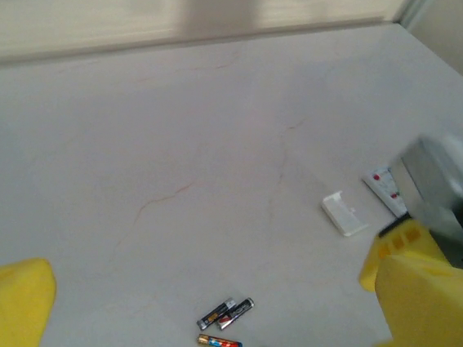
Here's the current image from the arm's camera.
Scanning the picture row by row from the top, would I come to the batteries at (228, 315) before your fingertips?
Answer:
no
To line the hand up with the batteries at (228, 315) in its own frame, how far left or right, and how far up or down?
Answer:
right by 0.6 inches, down by 8.2 inches
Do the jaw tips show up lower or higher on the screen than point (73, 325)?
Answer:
higher
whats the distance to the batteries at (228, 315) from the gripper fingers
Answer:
~10.1 inches
